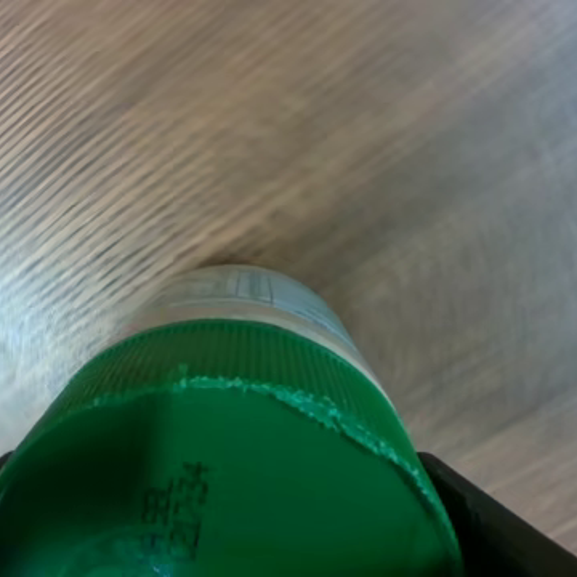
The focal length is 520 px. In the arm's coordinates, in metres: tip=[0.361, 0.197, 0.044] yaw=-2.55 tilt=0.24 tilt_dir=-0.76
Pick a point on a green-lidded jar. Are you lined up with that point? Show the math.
Green-lidded jar: pixel (215, 457)
Where the gripper would land: (230, 371)
Error right in the picture ≈ 0.002 m
Error up in the picture ≈ 0.019 m (as if seen from straight overhead; perspective puts the point's pixel below the landing spot)
Picture right, in the arm's axes = (cos(yaw), sin(yaw)) = (cos(-2.55), sin(-2.55)) = (-0.830, -0.558)
Picture up, in the arm's axes = (-sin(yaw), cos(yaw)) = (0.558, -0.830)
Move = error right × picture right + error up × picture up = 0.002 × (-0.830, -0.558) + 0.019 × (0.558, -0.830) = (0.009, -0.017) m
Goal = tip + move = (0.361, 0.197) + (0.009, -0.017) = (0.370, 0.180) m
Distance to move = √(0.009² + (-0.017)²) = 0.019 m
Lined up (within 0.02 m)? 0.019 < 0.02, so yes
